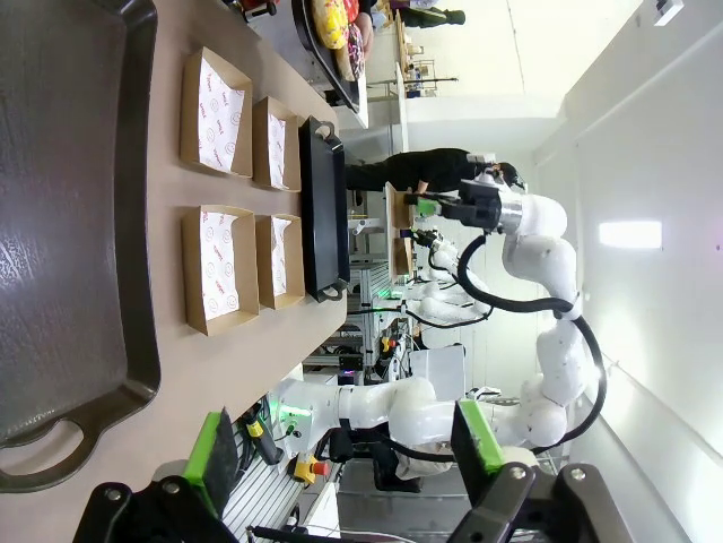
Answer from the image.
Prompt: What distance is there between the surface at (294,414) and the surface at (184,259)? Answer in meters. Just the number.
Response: 0.667

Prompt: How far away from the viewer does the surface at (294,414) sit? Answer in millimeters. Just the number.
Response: 983

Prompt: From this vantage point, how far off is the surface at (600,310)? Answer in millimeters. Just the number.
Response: 3165

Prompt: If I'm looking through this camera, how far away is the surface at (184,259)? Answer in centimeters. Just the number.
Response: 42.6

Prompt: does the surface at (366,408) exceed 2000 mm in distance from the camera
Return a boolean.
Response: false

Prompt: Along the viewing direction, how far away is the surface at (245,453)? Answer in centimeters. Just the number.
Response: 80.3

